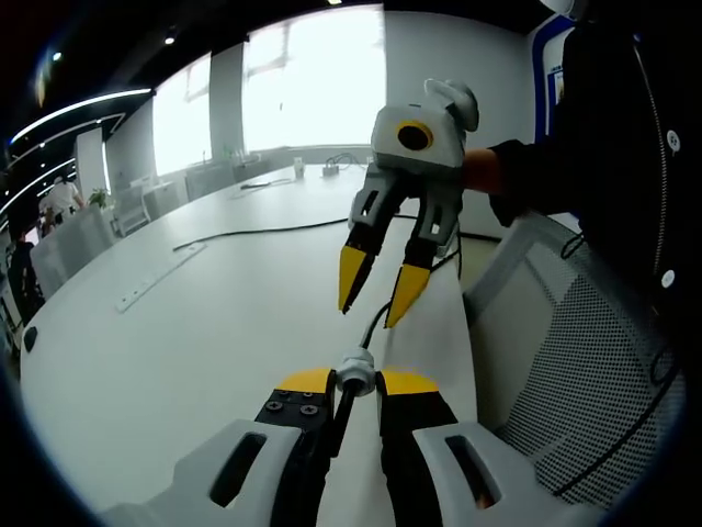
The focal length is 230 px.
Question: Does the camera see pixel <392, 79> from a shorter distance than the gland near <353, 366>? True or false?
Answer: false

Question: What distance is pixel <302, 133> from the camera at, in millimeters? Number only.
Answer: 2238

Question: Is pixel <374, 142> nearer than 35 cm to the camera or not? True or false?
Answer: true

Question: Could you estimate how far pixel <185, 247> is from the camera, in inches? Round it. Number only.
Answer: 19

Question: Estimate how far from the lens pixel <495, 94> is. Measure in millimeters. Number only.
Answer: 1469

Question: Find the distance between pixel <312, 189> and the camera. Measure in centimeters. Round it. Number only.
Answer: 98

